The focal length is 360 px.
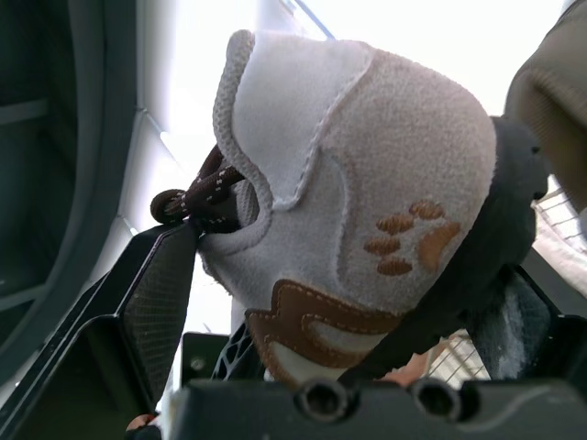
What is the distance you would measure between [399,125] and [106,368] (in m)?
0.067

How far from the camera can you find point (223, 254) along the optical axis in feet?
0.299

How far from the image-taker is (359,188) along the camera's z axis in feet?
0.212

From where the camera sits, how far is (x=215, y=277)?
3.67 inches

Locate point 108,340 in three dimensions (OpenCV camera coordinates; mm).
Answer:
(-32, 21, 62)

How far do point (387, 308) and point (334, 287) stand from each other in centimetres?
1.2

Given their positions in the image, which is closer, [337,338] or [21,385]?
[21,385]

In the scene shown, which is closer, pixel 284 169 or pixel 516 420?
pixel 516 420

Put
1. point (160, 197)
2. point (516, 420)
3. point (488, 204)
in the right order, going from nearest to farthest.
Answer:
1. point (516, 420)
2. point (488, 204)
3. point (160, 197)

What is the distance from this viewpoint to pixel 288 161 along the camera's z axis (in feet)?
0.232

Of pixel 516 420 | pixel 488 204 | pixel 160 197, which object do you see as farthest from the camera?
pixel 160 197

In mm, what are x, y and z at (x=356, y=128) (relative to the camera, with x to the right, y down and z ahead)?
(12, -16, 63)

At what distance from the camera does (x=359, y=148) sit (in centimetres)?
6.3

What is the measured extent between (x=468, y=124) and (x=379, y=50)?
0.068 ft

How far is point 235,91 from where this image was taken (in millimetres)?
75

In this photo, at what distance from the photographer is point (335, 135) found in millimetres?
64

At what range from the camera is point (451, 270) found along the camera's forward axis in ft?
0.240

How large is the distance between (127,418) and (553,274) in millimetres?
87

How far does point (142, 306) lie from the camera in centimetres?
6.7

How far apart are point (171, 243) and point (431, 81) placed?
0.063 meters

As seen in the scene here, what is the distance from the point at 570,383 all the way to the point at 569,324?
0.012m

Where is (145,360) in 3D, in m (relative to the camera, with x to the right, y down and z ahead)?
(-0.028, 0.027, 0.068)

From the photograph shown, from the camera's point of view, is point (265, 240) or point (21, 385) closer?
point (21, 385)
